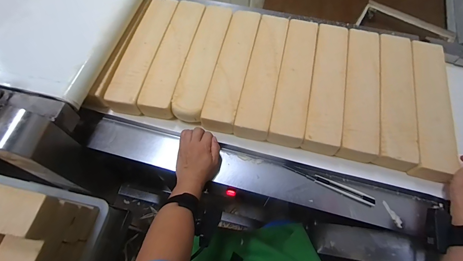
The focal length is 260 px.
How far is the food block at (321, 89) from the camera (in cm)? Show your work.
Edge pixels: (339, 26), (320, 153)
True size ≈ 32.0 cm
Size in pixels = √((339 − 320)² + (153 − 26)²) = 128 px
Distance = focal length × true size ÷ size in pixels = 260 × 32.0 ÷ 128 = 65.0 cm
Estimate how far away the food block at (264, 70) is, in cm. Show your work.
Edge pixels: (275, 16), (248, 138)
True size ≈ 31.3 cm
Size in pixels = √((275 − 248)² + (138 − 16)²) = 125 px
Distance = focal length × true size ÷ size in pixels = 260 × 31.3 ÷ 125 = 65.1 cm
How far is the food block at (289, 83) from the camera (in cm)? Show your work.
Edge pixels: (307, 22), (284, 145)
True size ≈ 31.5 cm
Size in pixels = √((307 − 284)² + (145 − 22)²) = 125 px
Distance = focal length × true size ÷ size in pixels = 260 × 31.5 ÷ 125 = 65.5 cm
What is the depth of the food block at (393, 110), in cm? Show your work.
Edge pixels: (404, 37), (396, 170)
True size ≈ 32.2 cm
Size in pixels = √((404 − 396)² + (170 − 37)²) = 133 px
Distance = focal length × true size ÷ size in pixels = 260 × 32.2 ÷ 133 = 62.9 cm
